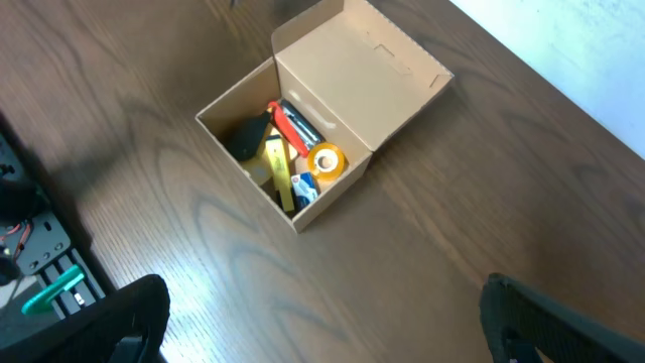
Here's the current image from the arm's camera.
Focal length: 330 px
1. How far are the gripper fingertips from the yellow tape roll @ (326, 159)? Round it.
~41 cm
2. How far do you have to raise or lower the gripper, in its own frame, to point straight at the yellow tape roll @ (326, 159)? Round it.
down: 11 cm
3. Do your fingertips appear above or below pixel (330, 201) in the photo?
below
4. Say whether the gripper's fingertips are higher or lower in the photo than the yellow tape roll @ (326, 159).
lower
